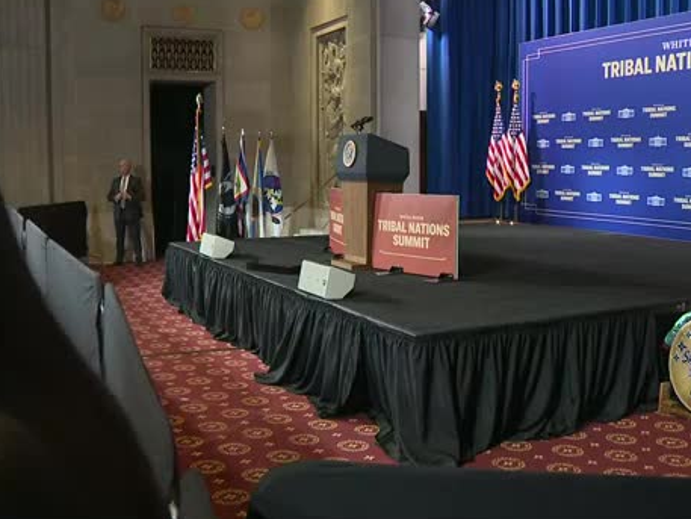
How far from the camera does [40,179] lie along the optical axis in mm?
11056

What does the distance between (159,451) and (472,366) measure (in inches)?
126

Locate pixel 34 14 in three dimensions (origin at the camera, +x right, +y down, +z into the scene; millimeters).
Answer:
(-3719, -2928, 10971)

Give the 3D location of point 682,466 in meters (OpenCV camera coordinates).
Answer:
(1.32, 0.81, 3.52)

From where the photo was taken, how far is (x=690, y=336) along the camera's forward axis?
400 cm

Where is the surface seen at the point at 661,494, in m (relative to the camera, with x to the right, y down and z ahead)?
(0.19, 0.14, 0.54)

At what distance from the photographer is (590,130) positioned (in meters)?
9.95

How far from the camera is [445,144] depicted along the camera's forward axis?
12738mm

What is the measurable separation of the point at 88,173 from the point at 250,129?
7.08 feet

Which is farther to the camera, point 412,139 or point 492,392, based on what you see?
point 412,139

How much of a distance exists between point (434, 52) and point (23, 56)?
5.52 m

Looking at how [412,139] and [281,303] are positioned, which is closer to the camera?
[281,303]

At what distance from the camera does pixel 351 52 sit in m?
10.5

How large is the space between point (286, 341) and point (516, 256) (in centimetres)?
238

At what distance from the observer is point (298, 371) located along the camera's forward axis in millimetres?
4847

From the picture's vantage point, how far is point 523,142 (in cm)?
1070

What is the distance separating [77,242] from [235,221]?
186cm

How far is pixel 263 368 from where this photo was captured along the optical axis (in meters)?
5.32

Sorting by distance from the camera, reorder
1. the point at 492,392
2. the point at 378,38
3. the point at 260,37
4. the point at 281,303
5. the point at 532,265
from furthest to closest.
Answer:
1. the point at 260,37
2. the point at 378,38
3. the point at 532,265
4. the point at 281,303
5. the point at 492,392

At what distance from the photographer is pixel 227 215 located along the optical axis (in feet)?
33.9

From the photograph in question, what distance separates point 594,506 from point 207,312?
20.5ft

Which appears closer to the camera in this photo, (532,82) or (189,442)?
(189,442)

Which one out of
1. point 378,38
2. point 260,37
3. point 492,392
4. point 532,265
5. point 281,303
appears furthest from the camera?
point 260,37
